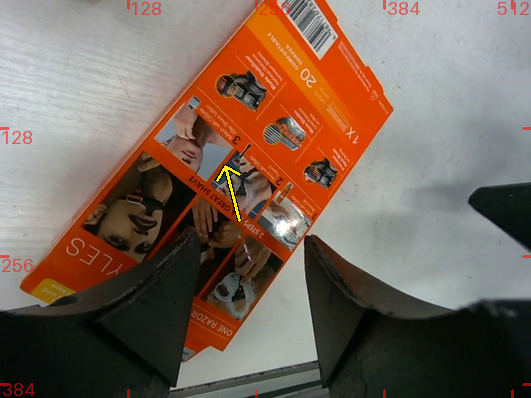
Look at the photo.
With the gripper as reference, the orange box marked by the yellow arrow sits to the left.
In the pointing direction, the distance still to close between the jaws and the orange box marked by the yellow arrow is 3 cm.
